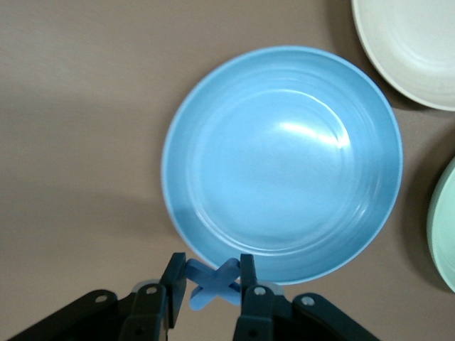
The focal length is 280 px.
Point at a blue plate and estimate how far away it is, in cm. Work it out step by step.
Position in the image: (281, 170)
Edge pixels: (170, 128), (396, 196)
Size in pixels = sqrt((396 - 170)^2 + (196 - 128)^2) = 236 px
Physical size ≈ 19.5 cm
Distance from the camera = focal length * physical size / size in pixels = 280 * 19.5 / 236 = 23.1 cm
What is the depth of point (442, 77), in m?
0.234
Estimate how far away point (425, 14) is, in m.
0.225
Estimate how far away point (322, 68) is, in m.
0.216
